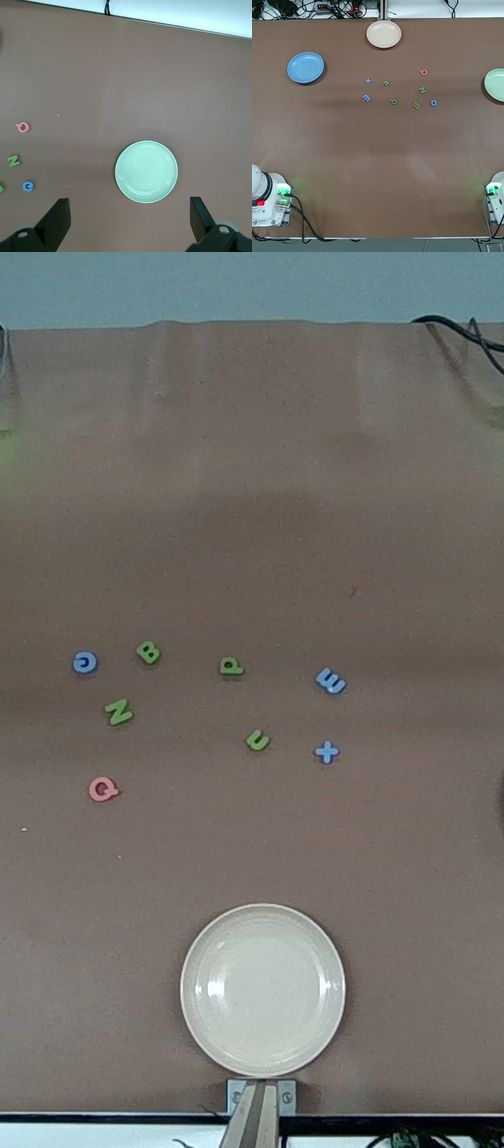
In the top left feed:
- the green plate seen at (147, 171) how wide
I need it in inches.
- Just about 8.0 inches.
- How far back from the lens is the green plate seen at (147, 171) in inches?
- Depth: 26.1 inches.
